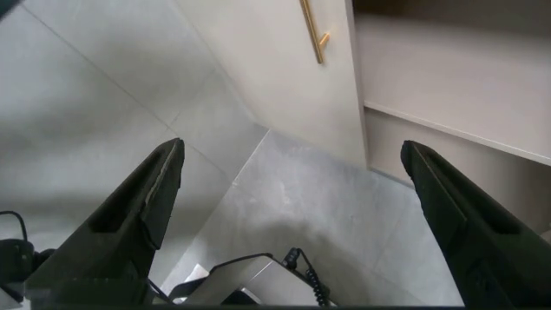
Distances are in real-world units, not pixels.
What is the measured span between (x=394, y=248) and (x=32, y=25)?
0.92 meters

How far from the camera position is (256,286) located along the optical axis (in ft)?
2.56

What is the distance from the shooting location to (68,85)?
51.6cm

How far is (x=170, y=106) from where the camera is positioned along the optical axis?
0.69 m

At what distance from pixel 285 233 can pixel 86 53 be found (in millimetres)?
705

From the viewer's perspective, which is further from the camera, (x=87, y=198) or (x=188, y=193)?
(x=188, y=193)

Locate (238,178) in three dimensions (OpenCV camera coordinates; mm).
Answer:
(-136, 87, 1048)

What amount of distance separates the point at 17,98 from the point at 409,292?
3.063ft

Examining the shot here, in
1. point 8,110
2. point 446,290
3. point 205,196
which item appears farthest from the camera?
point 205,196

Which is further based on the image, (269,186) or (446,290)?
(269,186)

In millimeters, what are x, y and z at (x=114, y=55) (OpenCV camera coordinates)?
(-316, -197, 554)

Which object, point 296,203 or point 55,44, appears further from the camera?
point 296,203

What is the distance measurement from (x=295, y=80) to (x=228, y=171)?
51.6 centimetres

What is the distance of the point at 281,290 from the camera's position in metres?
0.77

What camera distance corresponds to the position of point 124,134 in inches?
24.92

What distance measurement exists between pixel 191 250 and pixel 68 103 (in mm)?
678

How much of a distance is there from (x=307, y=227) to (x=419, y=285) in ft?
1.10

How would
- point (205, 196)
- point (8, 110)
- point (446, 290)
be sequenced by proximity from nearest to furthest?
point (8, 110), point (446, 290), point (205, 196)

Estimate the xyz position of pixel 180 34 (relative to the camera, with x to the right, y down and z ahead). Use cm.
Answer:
(-21.3, -26.9, 63.0)

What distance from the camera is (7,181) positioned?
1.693 feet

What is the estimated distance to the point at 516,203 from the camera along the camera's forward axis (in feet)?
2.12

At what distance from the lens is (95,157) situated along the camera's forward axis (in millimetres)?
611

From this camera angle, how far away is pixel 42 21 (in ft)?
1.49
